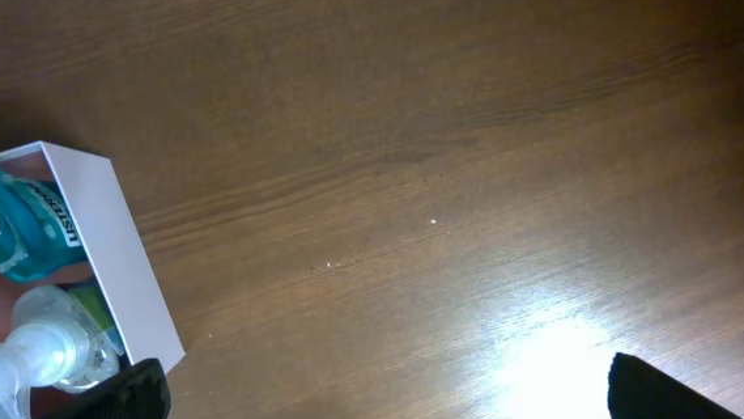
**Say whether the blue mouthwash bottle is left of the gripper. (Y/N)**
Y

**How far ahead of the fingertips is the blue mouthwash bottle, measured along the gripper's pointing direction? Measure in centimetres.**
14.9

